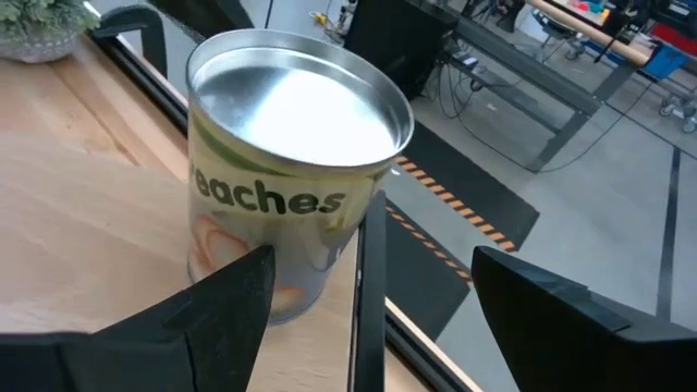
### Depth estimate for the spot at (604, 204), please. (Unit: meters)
2.315 meters

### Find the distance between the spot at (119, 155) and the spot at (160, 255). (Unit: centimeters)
26.8 centimeters

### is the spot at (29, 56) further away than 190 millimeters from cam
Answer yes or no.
Yes

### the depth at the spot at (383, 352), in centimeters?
12.9 centimeters

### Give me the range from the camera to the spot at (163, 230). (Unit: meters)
0.167 meters

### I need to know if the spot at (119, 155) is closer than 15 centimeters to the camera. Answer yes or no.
No

